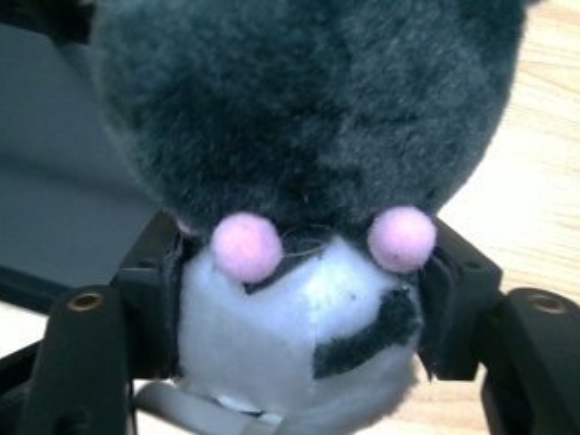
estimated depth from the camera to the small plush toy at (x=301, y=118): 0.061 meters
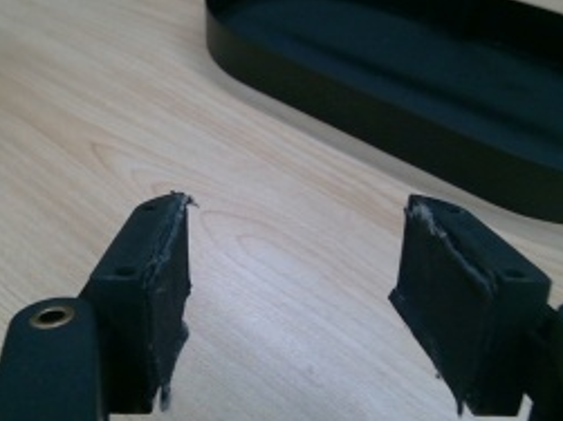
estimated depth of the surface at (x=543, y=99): 0.299 meters
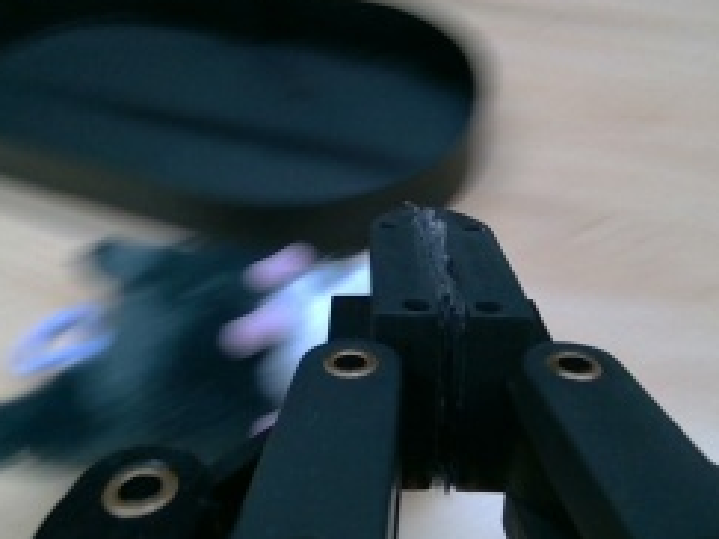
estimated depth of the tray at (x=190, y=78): 0.322 meters
